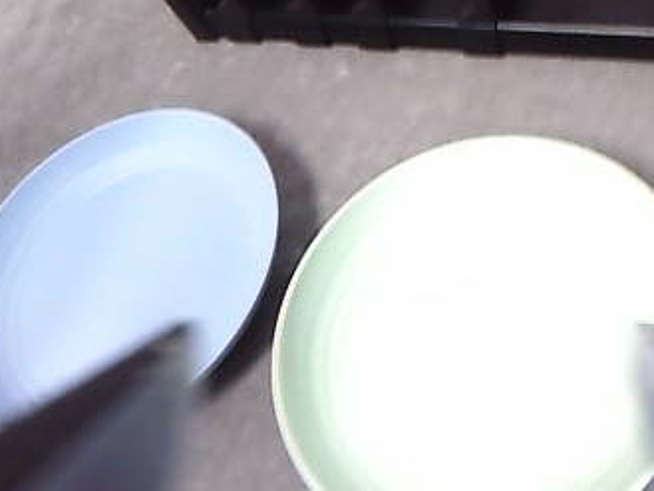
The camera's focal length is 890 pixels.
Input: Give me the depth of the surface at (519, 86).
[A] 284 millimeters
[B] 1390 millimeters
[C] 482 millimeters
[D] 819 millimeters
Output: C
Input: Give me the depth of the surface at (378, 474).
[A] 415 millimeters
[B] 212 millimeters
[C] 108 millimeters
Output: A
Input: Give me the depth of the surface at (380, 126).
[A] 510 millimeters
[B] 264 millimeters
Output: A
